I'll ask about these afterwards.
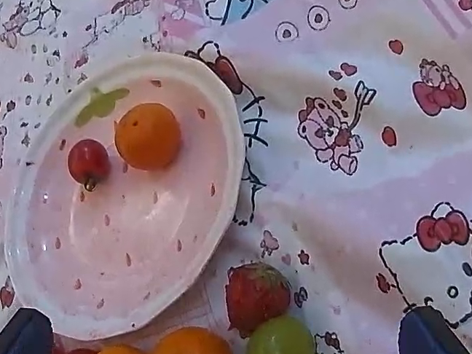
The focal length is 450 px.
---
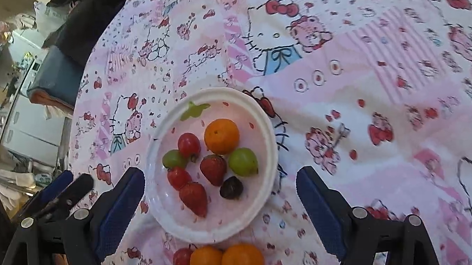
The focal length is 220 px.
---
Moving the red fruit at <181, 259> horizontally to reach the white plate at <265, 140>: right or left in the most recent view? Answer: right
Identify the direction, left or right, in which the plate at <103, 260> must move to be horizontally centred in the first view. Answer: right
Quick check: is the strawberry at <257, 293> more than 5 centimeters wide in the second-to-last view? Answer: no
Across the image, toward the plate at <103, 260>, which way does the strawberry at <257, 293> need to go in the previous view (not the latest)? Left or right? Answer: left
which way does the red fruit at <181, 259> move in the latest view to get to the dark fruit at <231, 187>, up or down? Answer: up
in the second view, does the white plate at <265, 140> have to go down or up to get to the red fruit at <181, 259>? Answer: down
